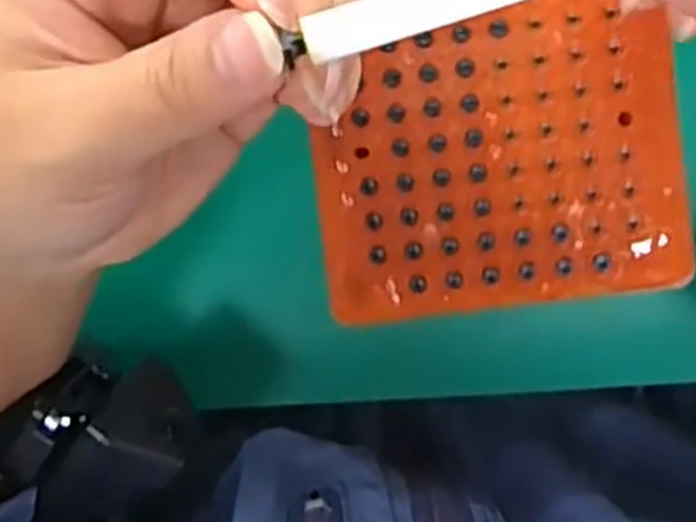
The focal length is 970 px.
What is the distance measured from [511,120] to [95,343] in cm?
15.2

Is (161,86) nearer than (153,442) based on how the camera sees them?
Yes

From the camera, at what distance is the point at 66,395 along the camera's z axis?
28.3 centimetres

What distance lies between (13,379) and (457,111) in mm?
136

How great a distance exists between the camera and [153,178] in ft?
0.74

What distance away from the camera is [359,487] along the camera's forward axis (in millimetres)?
297

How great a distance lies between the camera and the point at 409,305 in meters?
0.24

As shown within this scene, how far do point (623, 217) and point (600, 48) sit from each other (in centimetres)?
4.1

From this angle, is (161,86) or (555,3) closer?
(161,86)

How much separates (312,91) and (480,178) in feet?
0.25

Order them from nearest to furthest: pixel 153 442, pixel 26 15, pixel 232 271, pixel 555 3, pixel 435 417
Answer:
pixel 26 15, pixel 555 3, pixel 153 442, pixel 232 271, pixel 435 417

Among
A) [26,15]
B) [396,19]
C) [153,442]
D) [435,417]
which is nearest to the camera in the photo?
[396,19]

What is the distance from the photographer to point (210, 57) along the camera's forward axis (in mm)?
168

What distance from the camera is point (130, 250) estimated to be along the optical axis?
23.7 centimetres

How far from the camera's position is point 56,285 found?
23.9 centimetres

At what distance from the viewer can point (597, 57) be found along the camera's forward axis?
0.761ft

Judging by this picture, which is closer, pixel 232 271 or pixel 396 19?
pixel 396 19

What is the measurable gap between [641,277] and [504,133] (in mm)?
48

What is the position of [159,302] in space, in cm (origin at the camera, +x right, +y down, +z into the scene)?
(-6.1, 1.3, 31.5)

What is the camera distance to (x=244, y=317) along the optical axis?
320 mm

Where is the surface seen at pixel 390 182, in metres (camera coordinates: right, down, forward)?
(0.010, -0.019, 0.238)

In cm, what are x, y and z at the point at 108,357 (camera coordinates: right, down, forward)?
(-7.5, 3.0, 30.3)

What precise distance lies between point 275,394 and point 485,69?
5.50 inches
